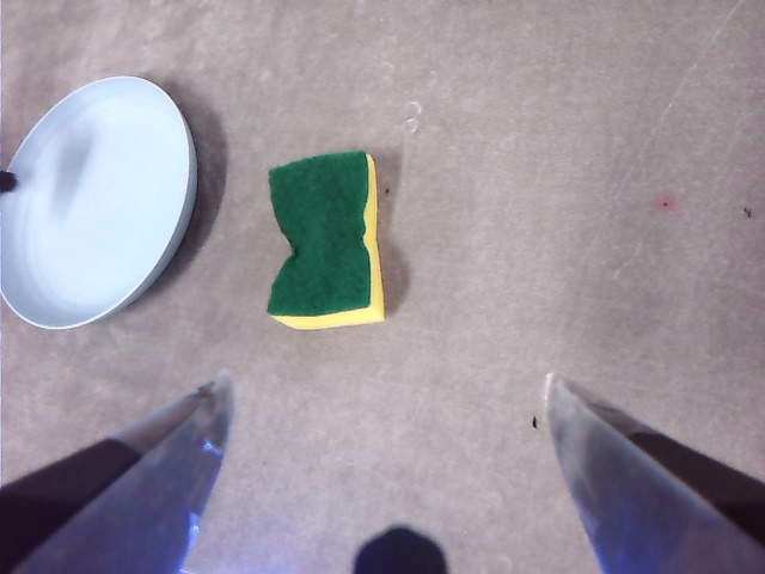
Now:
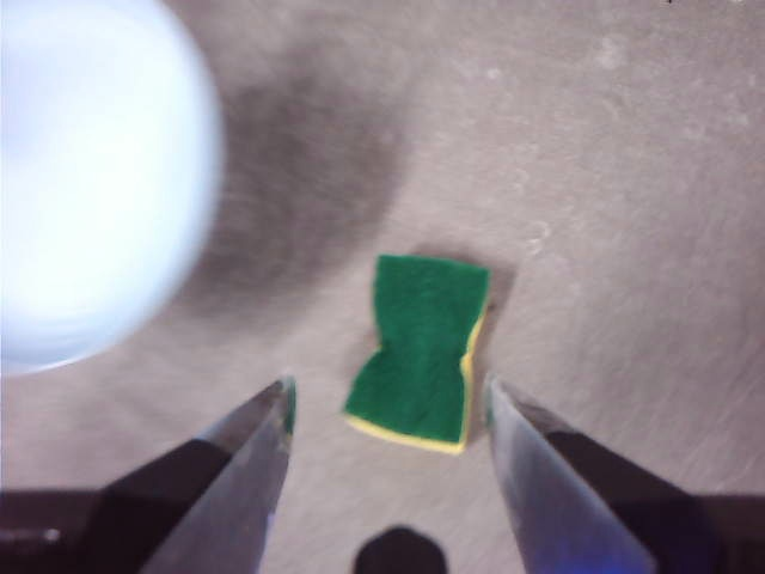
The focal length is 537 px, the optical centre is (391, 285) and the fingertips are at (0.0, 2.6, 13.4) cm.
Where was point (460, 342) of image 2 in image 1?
[357, 223]
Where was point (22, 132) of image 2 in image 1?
out of view
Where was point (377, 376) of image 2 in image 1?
[291, 273]
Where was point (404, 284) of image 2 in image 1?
[294, 186]
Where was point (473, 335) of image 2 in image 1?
[368, 213]
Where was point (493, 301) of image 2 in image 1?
[387, 185]
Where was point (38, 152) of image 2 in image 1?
out of view
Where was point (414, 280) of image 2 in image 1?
[301, 180]
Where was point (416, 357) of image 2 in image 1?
[320, 246]
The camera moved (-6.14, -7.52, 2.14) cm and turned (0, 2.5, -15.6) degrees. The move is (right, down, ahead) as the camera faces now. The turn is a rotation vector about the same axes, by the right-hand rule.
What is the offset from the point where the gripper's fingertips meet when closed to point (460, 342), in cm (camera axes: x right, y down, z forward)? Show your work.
In image 1: (357, 223)
Lens distortion: small
Without the rotation = (357, 223) rotated by (0, -2.5, 15.6) degrees = (352, 213)
Parallax in y = 213 − 342 = -129 px
Pixels from centre = 213 − 285 = -72 px
Depth = (focal length × move down − pixels from centre × move ahead) / parallax = (537 × (-7.52) − (-72) × 2.14) / (-129) = (-4038.24 − (-154.08)) / (-129) = -3884.16 / (-129) = 30.1 cm
Right of the camera = (x − centre x) × depth / focal length = (460 − 391) × 30.1 / 537 = 3.9 cm
Down from the camera = (y − centre y) × depth / focal length = (342 − 285) × 30.1 / 537 = 3.2 cm
From the fingertips = (right, down, depth) − fingertips = (3.9, 3.2, 30.1) − (0.0, 2.6, 13.4) = (3.9, 0.6, 16.7) cm
Between the fingers? no
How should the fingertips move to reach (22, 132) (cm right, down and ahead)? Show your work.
In image 1: out of view, so can't triangulate
Depth by eye ≈ 27.9 cm
Right of the camera = (x − centre x) × depth / focal length = (22 − 391) × 27.9 / 537 = -19.2 cm
Down from the camera = (y − centre y) × depth / focal length = (132 − 285) × 27.9 / 537 = -7.9 cm
From the fingertips = (right, down, depth) − fingertips = (-19.2, -7.9, 27.9) − (0.0, 2.6, 13.4) = (-19.2, -10.5, 14.5) cm
Between the fingers? no
